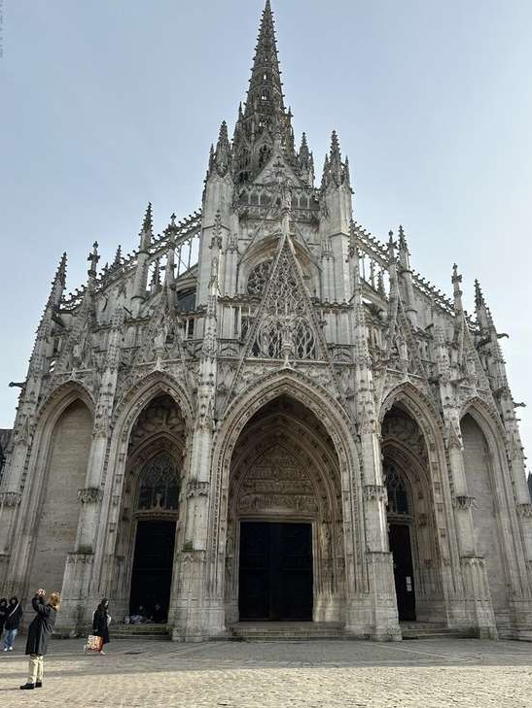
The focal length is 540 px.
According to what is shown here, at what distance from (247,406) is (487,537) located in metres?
11.7

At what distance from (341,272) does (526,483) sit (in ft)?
40.3

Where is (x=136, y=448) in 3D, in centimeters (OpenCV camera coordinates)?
(-536, 390, 2245)

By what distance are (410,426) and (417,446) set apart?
3.07 feet

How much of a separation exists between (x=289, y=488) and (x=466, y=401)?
8.51 meters

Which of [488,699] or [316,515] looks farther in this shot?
[316,515]

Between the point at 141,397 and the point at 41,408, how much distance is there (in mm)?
4300

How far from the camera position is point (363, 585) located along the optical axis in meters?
17.8

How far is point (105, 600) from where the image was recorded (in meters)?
14.9

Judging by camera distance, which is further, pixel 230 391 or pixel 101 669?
pixel 230 391

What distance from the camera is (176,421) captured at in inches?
905

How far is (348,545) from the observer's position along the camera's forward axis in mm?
18655

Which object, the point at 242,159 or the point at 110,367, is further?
the point at 242,159

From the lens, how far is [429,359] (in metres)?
24.0

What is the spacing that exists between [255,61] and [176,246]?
25.6m

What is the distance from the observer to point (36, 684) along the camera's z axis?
844cm

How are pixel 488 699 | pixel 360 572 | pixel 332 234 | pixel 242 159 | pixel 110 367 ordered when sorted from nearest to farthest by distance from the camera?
pixel 488 699, pixel 360 572, pixel 110 367, pixel 332 234, pixel 242 159

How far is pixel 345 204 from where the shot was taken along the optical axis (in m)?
27.1

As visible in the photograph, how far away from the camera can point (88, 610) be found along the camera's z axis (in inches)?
708

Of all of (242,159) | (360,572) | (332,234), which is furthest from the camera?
(242,159)

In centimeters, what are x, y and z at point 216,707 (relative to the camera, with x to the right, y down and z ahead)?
(-61, 437, 676)

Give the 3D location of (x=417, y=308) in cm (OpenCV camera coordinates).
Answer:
(775, -235, 2723)

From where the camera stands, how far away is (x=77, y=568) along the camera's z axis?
59.0 ft
